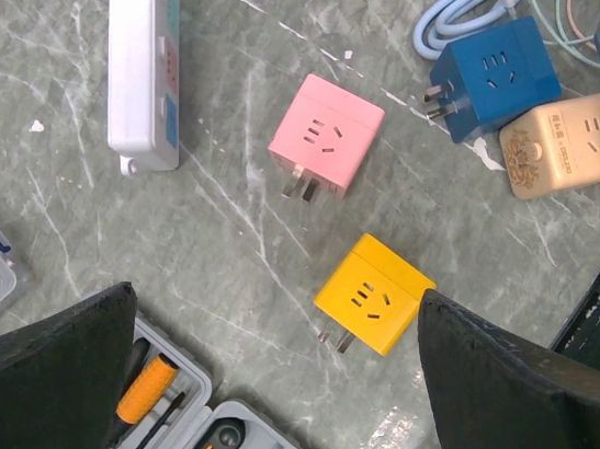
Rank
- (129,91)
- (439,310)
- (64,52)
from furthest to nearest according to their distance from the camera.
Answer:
(64,52) > (129,91) > (439,310)

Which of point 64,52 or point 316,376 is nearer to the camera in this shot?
point 316,376

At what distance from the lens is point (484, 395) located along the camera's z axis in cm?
9.4

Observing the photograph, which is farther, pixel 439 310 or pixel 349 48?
pixel 349 48

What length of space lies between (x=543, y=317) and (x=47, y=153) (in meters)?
0.412

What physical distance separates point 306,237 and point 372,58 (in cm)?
15.1

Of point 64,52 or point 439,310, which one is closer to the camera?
point 439,310

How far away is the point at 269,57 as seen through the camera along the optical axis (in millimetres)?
382

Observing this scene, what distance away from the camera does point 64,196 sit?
1.249 ft

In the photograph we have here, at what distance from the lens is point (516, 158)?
13.59 inches

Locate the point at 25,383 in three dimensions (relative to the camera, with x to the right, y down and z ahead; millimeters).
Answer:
(-51, 30, 86)

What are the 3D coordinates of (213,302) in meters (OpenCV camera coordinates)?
(-0.068, 0.062, 0.369)

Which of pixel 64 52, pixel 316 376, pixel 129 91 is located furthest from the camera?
pixel 64 52

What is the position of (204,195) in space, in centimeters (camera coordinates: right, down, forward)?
(-7.6, -2.3, 37.6)

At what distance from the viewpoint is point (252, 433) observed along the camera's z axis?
13.93 inches

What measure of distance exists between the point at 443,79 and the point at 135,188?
24.9 centimetres

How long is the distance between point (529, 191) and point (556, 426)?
307 millimetres

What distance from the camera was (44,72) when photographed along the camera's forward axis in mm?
389

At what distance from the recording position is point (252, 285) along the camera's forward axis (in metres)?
0.369

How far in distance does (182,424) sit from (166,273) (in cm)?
11.4

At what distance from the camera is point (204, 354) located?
1.203ft

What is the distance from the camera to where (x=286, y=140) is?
316mm

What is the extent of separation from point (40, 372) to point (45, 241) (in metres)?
0.327
